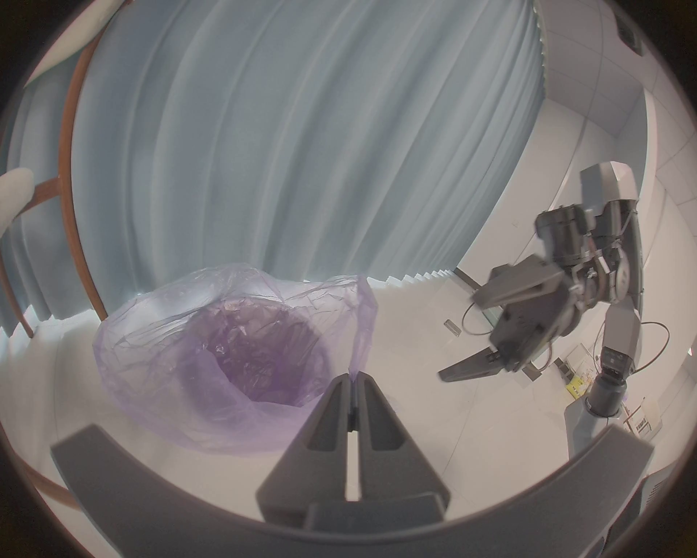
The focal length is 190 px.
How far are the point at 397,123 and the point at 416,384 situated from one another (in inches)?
33.57

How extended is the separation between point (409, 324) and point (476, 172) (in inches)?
39.80

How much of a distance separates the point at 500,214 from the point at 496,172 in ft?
2.537

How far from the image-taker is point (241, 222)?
372 millimetres

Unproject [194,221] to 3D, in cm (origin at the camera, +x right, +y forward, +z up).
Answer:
(-35.3, 34.8, 13.4)

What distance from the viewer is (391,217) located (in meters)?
0.729

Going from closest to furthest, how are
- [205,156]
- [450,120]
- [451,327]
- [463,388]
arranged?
[205,156]
[450,120]
[463,388]
[451,327]

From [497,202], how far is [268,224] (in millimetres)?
2344

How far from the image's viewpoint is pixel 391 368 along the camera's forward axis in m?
0.609

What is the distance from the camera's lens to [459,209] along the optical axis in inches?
43.09

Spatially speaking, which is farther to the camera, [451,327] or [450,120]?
[451,327]

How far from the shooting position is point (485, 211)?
1.533 metres

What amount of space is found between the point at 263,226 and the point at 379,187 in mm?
378

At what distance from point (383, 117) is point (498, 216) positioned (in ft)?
6.657

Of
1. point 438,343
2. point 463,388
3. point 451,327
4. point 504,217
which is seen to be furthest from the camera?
point 504,217

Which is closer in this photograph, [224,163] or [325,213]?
[224,163]

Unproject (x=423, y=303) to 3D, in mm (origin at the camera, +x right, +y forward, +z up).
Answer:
(491, 1148, -152)

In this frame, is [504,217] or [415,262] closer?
[415,262]

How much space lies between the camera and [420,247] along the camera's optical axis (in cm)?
109.9

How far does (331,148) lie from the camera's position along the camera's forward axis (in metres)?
0.389

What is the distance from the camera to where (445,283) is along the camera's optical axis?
1702mm

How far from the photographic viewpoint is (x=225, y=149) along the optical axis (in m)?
0.294

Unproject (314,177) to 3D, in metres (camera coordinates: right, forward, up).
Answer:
(-0.080, 0.426, 0.252)
